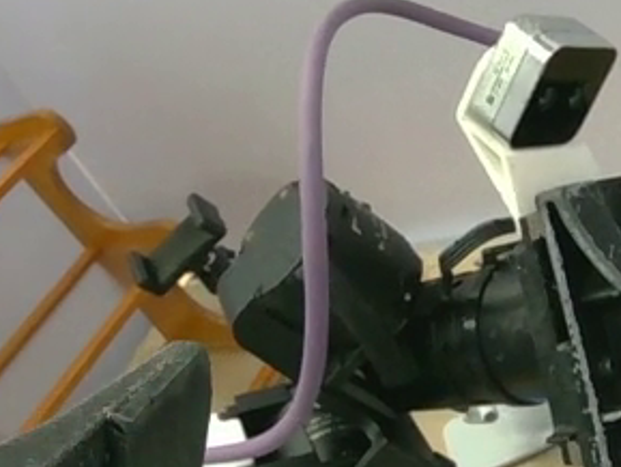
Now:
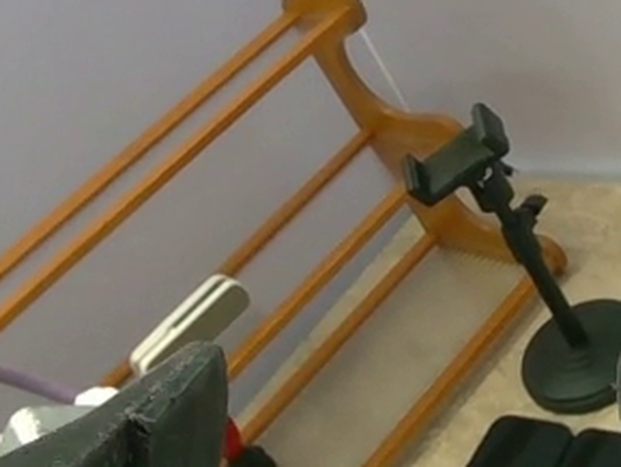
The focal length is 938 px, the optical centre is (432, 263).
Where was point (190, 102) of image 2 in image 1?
out of view
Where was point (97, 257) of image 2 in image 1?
out of view
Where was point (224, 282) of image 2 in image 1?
out of view
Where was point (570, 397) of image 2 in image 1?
hidden
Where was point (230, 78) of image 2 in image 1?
out of view
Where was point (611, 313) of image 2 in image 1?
hidden
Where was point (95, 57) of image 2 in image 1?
out of view
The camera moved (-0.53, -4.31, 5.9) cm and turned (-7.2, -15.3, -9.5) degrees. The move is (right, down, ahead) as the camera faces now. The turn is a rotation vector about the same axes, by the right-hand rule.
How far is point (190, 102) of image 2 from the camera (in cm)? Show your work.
Match in image 1: out of view, so can't triangulate
Depth ~ 77.1 cm
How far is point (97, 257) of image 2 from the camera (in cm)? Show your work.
Match in image 1: out of view, so can't triangulate
Depth ~ 81.3 cm
